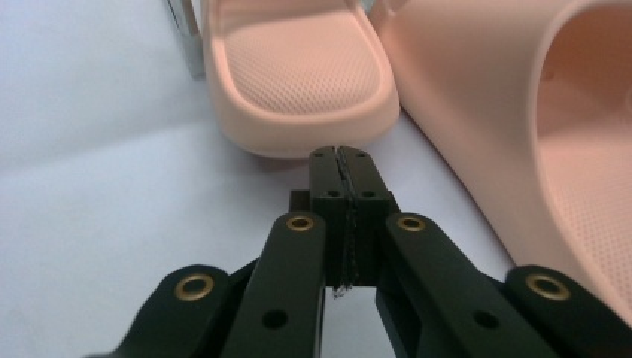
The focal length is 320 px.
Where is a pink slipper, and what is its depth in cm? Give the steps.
Pixel: (298, 73)
Edge pixels: (206, 79), (392, 79)
Apparent span = 392 − 206 = 186 px
Real span ≈ 8.5 cm
Distance from the camera = focal length × real span ÷ apparent span = 320 × 8.5 ÷ 186 = 14.6 cm
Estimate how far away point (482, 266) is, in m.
0.148
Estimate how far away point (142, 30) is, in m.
0.223
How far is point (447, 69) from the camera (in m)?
0.155
